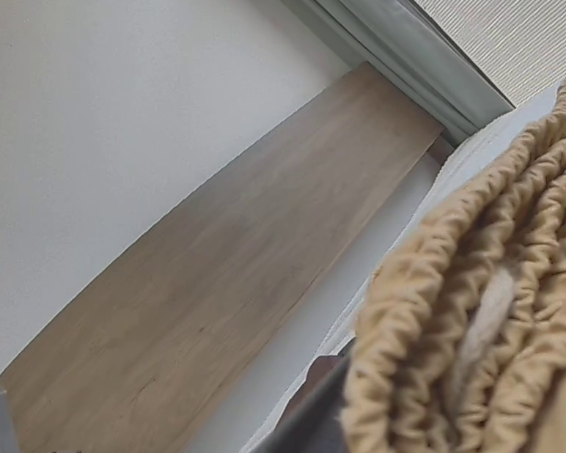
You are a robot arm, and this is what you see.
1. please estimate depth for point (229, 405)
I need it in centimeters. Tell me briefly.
Point (229, 405) appears at a camera distance of 91.9 centimeters.
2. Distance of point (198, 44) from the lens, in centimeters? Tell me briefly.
The distance from the camera to point (198, 44) is 121.1 centimeters.
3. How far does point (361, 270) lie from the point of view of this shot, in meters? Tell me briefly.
Point (361, 270) lies at roughly 1.081 meters from the camera.
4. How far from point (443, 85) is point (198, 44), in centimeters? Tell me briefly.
Taking depth into account, point (198, 44) and point (443, 85) are 82.7 centimeters apart.
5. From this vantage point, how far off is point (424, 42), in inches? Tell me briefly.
The z-distance from the camera to point (424, 42) is 41.3 inches.
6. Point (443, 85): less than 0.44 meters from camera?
no
